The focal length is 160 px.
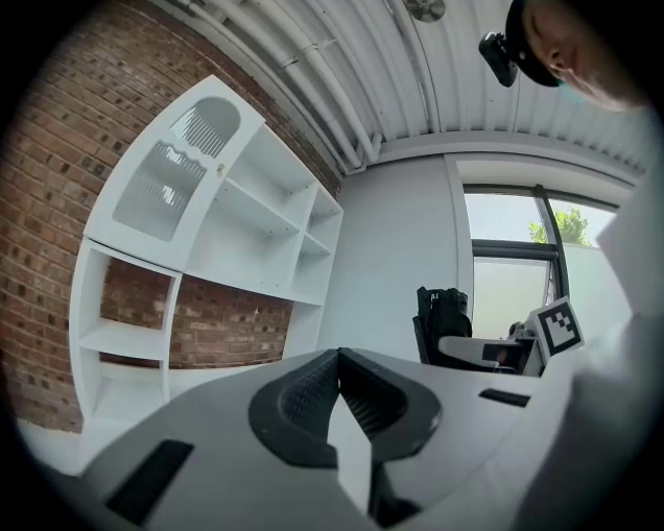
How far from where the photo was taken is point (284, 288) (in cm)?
65.5

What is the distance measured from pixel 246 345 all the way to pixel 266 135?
106.6cm

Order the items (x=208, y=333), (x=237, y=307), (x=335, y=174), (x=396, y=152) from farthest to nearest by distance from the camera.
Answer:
1. (x=335, y=174)
2. (x=396, y=152)
3. (x=237, y=307)
4. (x=208, y=333)

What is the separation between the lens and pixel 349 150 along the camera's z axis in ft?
3.653

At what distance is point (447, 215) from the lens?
93.4 centimetres

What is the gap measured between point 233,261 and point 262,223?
0.728 ft

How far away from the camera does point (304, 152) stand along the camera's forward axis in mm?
1094

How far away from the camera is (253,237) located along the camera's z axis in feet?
2.438

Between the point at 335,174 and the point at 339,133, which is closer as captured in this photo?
the point at 339,133

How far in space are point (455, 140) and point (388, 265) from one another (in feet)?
4.086

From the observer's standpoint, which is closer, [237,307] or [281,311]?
[237,307]

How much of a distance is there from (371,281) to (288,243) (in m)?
0.641

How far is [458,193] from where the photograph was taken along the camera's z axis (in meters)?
0.917

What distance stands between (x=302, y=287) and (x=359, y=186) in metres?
1.124

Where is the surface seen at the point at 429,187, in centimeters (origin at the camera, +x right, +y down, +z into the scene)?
(77.2, -62.4, 105.9)

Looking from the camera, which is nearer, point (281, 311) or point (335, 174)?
point (281, 311)

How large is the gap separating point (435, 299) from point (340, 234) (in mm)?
1210

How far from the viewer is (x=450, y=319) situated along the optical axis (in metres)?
0.174

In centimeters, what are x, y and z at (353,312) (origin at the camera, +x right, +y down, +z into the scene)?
(15.2, 33.4, 108.7)

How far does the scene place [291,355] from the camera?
0.865m

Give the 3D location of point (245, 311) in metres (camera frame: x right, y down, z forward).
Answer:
(-0.473, 0.252, 0.787)

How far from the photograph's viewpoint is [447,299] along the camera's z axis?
7.36 inches

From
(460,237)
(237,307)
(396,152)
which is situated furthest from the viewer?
(396,152)
